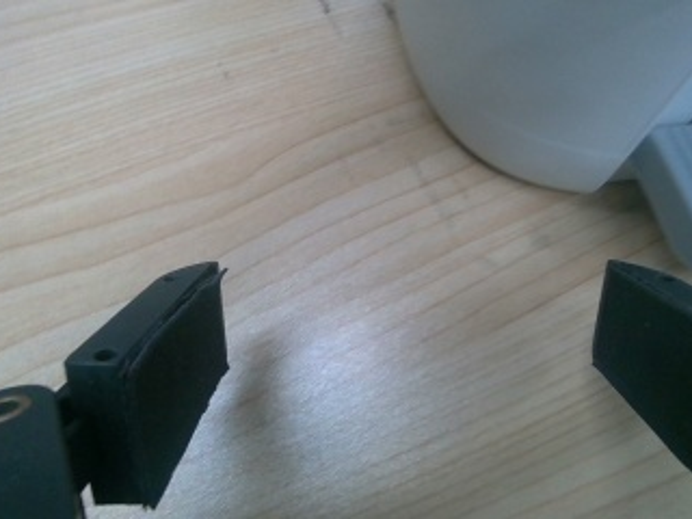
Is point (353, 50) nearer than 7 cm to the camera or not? no
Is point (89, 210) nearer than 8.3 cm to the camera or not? no
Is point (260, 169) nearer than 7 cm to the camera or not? no
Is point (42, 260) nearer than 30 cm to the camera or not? yes
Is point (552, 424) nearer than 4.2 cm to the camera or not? no
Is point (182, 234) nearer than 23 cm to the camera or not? yes
